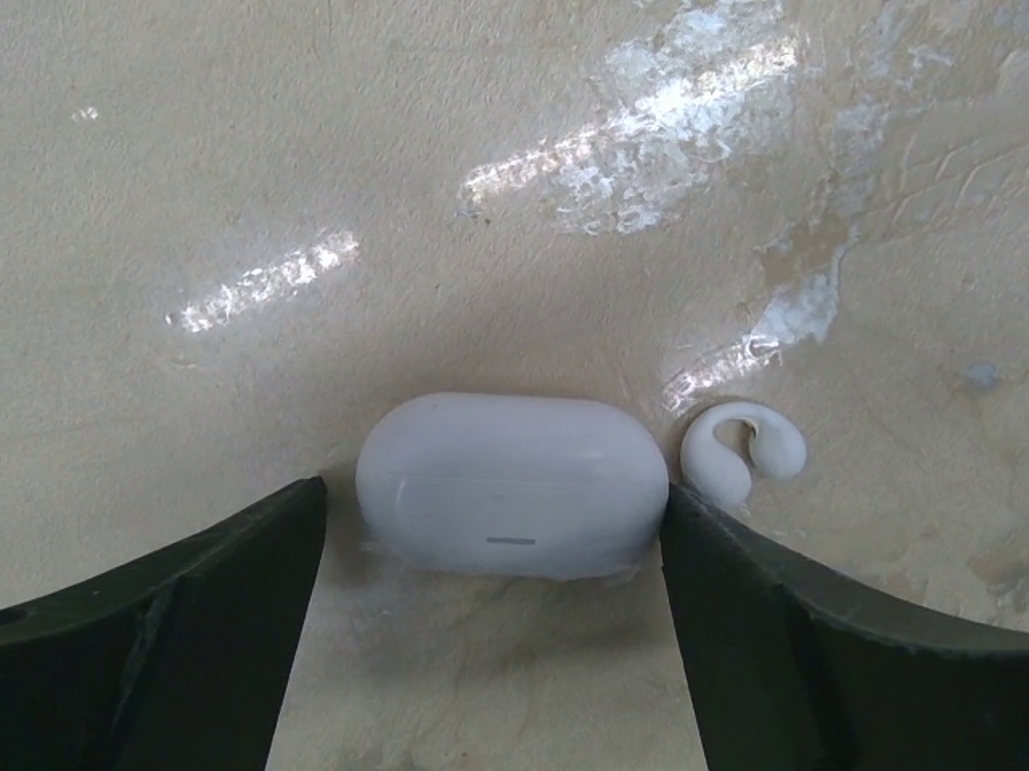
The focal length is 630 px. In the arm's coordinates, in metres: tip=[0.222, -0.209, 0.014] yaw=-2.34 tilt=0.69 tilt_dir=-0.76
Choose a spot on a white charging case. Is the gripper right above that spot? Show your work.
White charging case: pixel (512, 485)
Where the gripper would land: (490, 493)
Gap right in the picture ≈ 0.006 m
Gap up in the picture ≈ 0.008 m
Picture right, in the arm's axes = (cos(yaw), sin(yaw)) = (cos(-2.34), sin(-2.34)) = (-0.696, -0.718)
Picture up, in the arm's axes = (-sin(yaw), cos(yaw)) = (0.718, -0.696)
Move = gap right * picture right + gap up * picture up = 0.006 * (-0.696, -0.718) + 0.008 * (0.718, -0.696) = (0.002, -0.010) m
New position = tip + move = (0.222, -0.209) + (0.002, -0.010) = (0.224, -0.219) m
Length of the move = sqrt(0.002^2 + (-0.010)^2) = 0.010 m
Lined up (within 0.02 m)? 0.010 < 0.02, so yes
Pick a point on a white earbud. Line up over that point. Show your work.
White earbud: pixel (719, 474)
Where the gripper would land: (490, 493)
Gap right in the picture ≈ 0.052 m
Gap up in the picture ≈ 0.007 m
Picture right, in the arm's axes = (cos(yaw), sin(yaw)) = (cos(-2.34), sin(-2.34)) = (-0.696, -0.718)
Picture up, in the arm's axes = (-sin(yaw), cos(yaw)) = (0.718, -0.696)
Move = gap right * picture right + gap up * picture up = 0.052 * (-0.696, -0.718) + 0.007 * (0.718, -0.696) = (-0.031, -0.042) m
New position = tip + move = (0.222, -0.209) + (-0.031, -0.042) = (0.191, -0.251) m
Length of the move = sqrt((-0.031)^2 + (-0.042)^2) = 0.052 m
Lined up before the move (within 0.02 m)? 0.052 >= 0.02, so no
